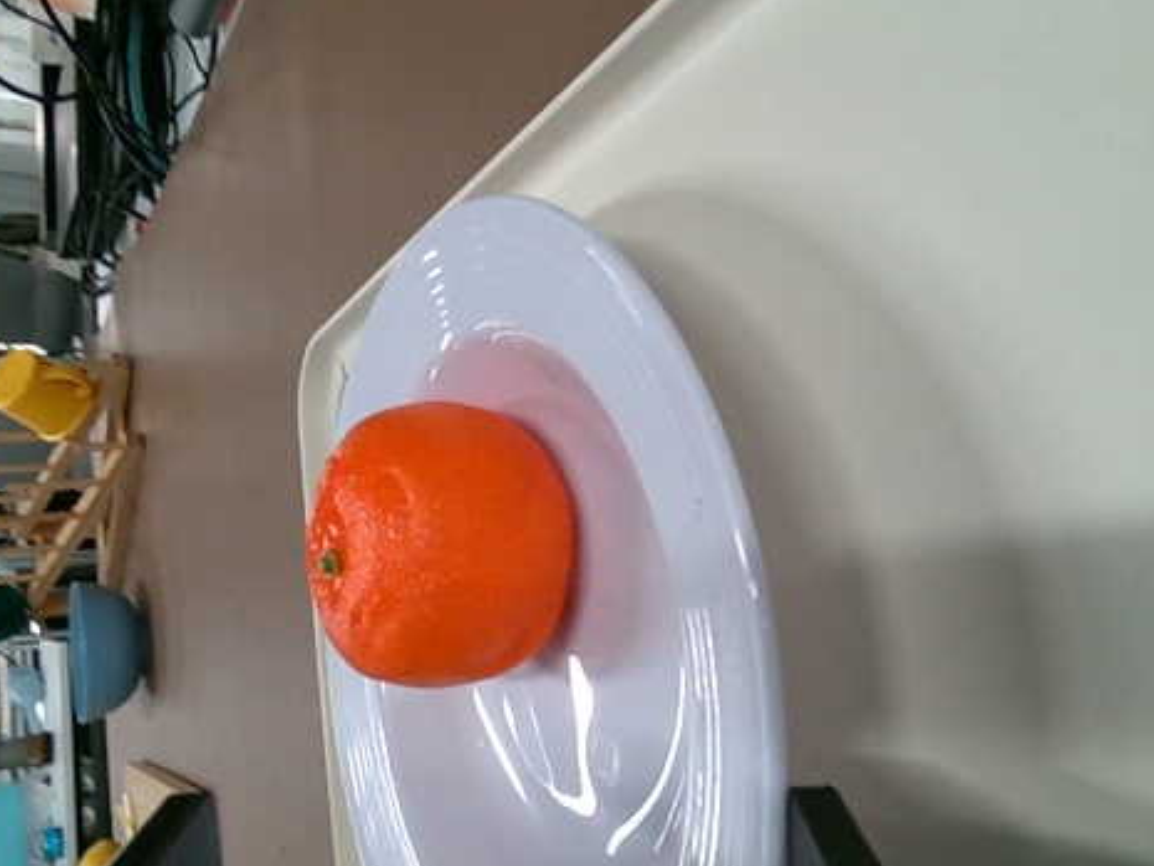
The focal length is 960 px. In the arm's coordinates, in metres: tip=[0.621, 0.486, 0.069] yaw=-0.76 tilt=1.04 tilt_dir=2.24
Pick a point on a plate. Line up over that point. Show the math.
Plate: at (572, 815)
Spot straight below the gripper: (780, 741)
Gap right in the image ≈ -0.067 m
Gap up in the image ≈ -0.034 m
Image right, in the arm's axes = (cos(yaw), sin(yaw)) = (cos(-0.76), sin(-0.76)) = (0.725, -0.689)
Image up, in the arm's axes = (-sin(yaw), cos(yaw)) = (0.689, 0.725)
Move = gap right * image right + gap up * image up = -0.067 * (0.725, -0.689) + (-0.034) * (0.689, 0.725) = (-0.072, 0.022) m
Target = tip + move = (0.621, 0.486) + (-0.072, 0.022) = (0.549, 0.508) m
Distance to move = sqrt((-0.072)^2 + 0.022^2) = 0.075 m
Lined up to begin with (within 0.02 m)? 0.075 >= 0.02, so no
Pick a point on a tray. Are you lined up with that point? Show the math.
Tray: at (964, 165)
Spot straight below the gripper: (780, 741)
Gap right in the image ≈ 0.047 m
Gap up in the image ≈ 0.106 m
Image right, in the arm's axes = (cos(yaw), sin(yaw)) = (cos(-0.76), sin(-0.76)) = (0.725, -0.689)
Image up, in the arm's axes = (-sin(yaw), cos(yaw)) = (0.689, 0.725)
Move = gap right * image right + gap up * image up = 0.047 * (0.725, -0.689) + 0.106 * (0.689, 0.725) = (0.107, 0.044) m
Target = tip + move = (0.621, 0.486) + (0.107, 0.044) = (0.728, 0.530) m
Distance to move = sqrt(0.107^2 + 0.044^2) = 0.116 m
Lined up (within 0.02 m)? 0.116 >= 0.02, so no
